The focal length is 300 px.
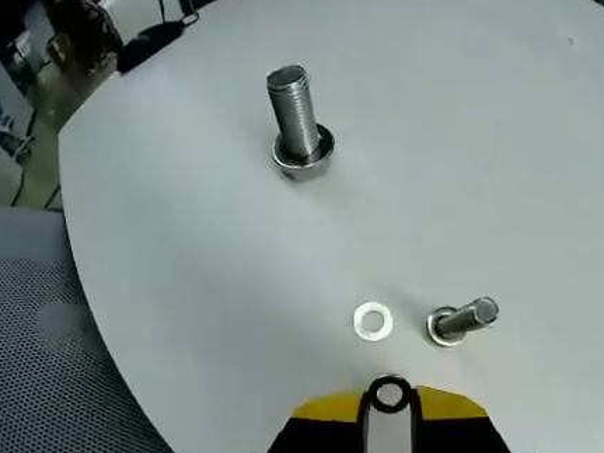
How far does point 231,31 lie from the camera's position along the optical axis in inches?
11.88

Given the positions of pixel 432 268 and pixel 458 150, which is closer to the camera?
pixel 432 268

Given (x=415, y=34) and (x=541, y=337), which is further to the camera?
(x=415, y=34)

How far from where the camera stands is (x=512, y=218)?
142 mm

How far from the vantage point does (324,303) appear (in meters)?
0.145

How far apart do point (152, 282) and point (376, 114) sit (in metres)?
0.186

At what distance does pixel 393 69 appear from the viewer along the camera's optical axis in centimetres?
21.3

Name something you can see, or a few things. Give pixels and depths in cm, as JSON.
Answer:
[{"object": "washer", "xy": [390, 394], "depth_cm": 11.4}]

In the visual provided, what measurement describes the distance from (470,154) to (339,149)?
85 mm

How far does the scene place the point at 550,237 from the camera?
13.1 centimetres

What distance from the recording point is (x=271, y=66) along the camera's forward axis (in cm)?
24.2

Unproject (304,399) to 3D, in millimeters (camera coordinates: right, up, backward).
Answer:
(-3, -83, -127)

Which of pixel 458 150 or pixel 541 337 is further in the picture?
pixel 458 150

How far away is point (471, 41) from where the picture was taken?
0.224 meters

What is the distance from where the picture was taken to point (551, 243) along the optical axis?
5.10 inches

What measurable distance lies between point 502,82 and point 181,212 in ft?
0.896

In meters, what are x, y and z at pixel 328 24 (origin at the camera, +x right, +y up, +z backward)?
(0.013, 0.218, -0.266)

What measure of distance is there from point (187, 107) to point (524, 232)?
0.924ft
